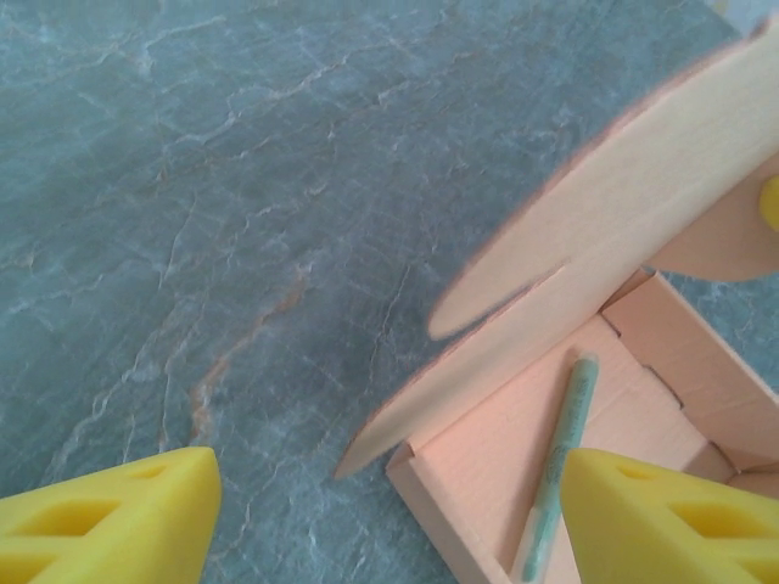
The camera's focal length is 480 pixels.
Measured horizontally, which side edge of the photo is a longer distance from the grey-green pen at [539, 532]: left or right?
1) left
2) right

1

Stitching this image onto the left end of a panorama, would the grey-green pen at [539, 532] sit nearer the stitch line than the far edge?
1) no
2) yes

2

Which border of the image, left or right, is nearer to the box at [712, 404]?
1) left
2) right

2

